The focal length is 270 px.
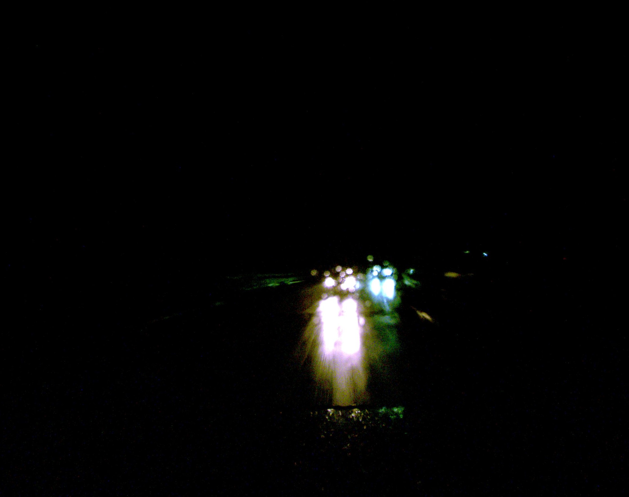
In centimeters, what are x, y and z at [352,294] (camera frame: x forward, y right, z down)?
(1615, 226, 274)

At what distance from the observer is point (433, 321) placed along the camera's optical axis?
25.2 ft

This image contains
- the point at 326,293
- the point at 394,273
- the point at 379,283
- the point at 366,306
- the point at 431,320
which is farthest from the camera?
the point at 394,273

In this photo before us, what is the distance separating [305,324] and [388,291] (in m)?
9.78

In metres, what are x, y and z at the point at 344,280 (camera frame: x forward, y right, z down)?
(16.51, 1.84, 1.90)

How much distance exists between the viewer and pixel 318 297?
14.1 m

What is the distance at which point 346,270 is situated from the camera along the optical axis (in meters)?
16.5

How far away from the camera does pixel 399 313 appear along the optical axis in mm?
9387

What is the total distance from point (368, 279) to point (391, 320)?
737 inches

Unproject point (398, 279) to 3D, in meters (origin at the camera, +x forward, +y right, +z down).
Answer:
(25.19, 7.76, 2.88)

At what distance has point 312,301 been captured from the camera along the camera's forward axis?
13163 mm

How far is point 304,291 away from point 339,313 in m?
8.89

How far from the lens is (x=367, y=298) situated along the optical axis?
1364 cm

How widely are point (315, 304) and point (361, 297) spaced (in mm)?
2992

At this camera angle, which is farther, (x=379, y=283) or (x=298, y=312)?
(x=379, y=283)

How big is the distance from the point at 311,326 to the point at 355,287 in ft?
29.8

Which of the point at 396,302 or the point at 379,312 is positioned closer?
the point at 379,312

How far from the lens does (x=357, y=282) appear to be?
1657cm

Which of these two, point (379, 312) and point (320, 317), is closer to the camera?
point (320, 317)

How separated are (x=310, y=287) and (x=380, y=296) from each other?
27.0 ft

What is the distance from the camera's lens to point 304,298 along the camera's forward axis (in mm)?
14434

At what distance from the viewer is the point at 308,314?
958cm

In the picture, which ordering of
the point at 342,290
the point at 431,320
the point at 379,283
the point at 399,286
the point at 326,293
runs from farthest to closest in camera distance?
1. the point at 379,283
2. the point at 399,286
3. the point at 342,290
4. the point at 326,293
5. the point at 431,320
